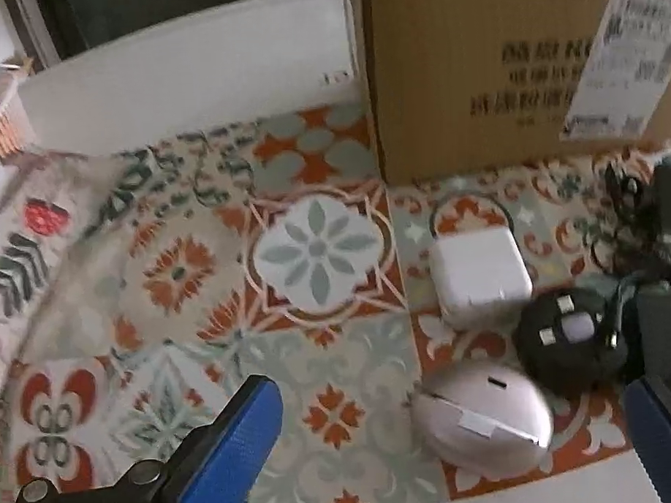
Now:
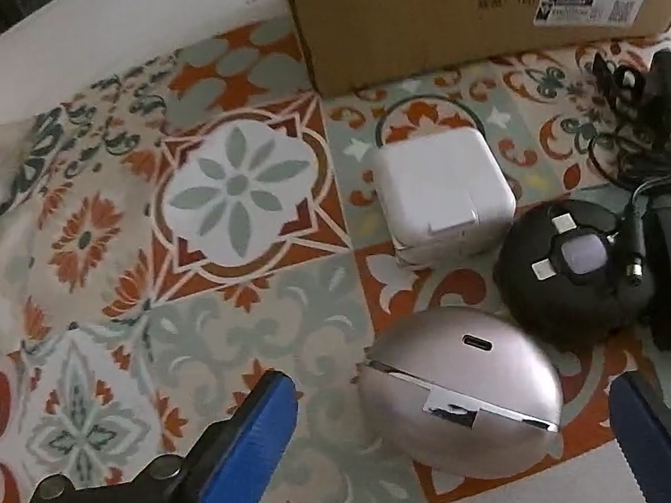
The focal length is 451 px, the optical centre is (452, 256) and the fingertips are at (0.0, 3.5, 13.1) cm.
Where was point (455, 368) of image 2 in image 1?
[479, 400]
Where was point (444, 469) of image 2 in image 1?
[467, 470]
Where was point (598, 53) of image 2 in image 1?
[610, 161]
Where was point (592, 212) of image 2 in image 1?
[587, 296]
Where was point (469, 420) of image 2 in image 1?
[489, 435]
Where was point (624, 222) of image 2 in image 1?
[610, 306]
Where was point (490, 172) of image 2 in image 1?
[515, 264]
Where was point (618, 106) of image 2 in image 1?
[620, 209]
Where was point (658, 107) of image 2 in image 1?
[651, 213]
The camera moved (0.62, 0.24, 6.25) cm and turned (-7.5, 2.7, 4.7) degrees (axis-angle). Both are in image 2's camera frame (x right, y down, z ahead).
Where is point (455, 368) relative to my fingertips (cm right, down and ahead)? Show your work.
Match in image 1: (479, 400)
Lens distortion: too large to triangulate
Estimated depth ≈ 12.6 cm
Right of the camera = (x - centre x) · depth / focal length = (455 - 452) · 12.6 / 451 = 0.1 cm
Down from the camera = (y - centre y) · depth / focal length = (368 - 256) · 12.6 / 451 = 3.1 cm
Offset = (right, down, depth) - fingertips = (0.1, 3.1, 12.6) - (0.0, 3.5, 13.1) = (0.1, -0.4, -0.5) cm
Between the fingers? yes
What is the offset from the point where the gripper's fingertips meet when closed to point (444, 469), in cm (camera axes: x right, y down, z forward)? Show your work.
Match in image 1: (467, 470)
Lens distortion: large, but it mostly cancels out here
Corrected for the turn = (467, 470) rotated by (7.5, -2.7, -4.7) degrees = (460, 400)
Shift in y = 400 - 469 = -69 px
Pixels from centre = 400 - 256 = 144 px
Depth = (focal length · move down - pixels from centre · move ahead) / shift = (451 · 0.24 - 144 · 6.25) / (-69) = (108.24 - 900) / (-69) = -791.76 / (-69) = 11.5 cm
Right of the camera ≈ -0.2 cm
Down from the camera ≈ 5.9 cm
Offset = (right, down, depth) - fingertips = (-0.2, 5.9, 11.5) - (0.0, 3.5, 13.1) = (-0.2, 2.4, -1.6) cm
Between the fingers? no
